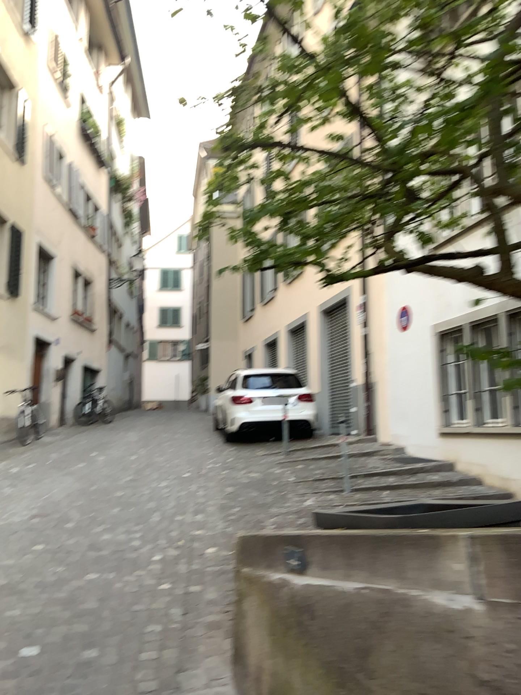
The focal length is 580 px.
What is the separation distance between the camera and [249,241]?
2.54m

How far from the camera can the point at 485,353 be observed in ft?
7.32

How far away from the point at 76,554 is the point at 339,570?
9.43ft

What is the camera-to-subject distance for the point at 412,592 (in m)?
1.55

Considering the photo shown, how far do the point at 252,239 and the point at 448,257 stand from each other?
2.75 ft

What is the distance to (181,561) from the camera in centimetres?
398

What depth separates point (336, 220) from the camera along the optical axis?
2.30 m

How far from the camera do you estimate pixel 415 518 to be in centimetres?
223

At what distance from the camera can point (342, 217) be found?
2283mm

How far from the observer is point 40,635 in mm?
2959

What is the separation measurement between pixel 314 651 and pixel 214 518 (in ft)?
10.2

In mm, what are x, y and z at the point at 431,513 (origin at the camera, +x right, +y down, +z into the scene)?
(666, 657, 2277)

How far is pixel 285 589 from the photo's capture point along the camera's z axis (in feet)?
7.05

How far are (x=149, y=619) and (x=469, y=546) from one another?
228 centimetres

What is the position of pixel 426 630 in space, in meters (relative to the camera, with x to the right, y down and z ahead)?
(0.42, 0.73, 1.49)

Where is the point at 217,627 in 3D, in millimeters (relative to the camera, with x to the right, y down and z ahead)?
(-230, 1453, 2996)
